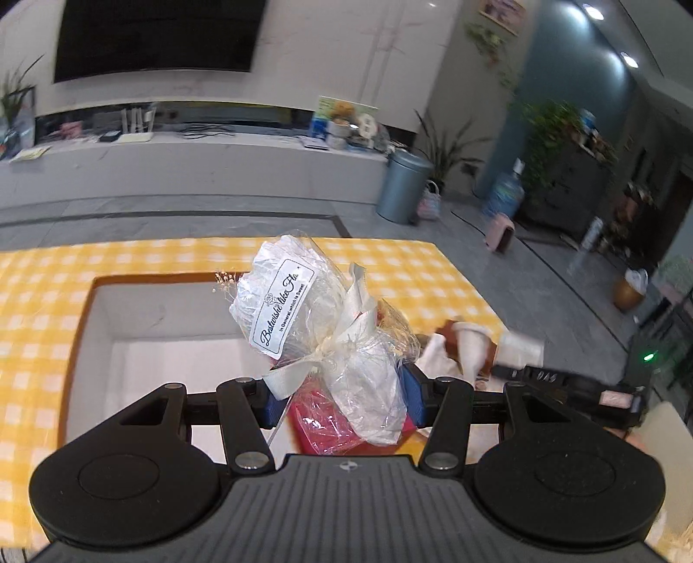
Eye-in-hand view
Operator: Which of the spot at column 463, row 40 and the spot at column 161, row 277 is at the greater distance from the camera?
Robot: The spot at column 463, row 40, it's more distant.
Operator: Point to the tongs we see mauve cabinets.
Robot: I'd need a view that shows the tongs we see mauve cabinets, and this one doesn't.
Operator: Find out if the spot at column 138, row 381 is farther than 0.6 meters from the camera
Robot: no
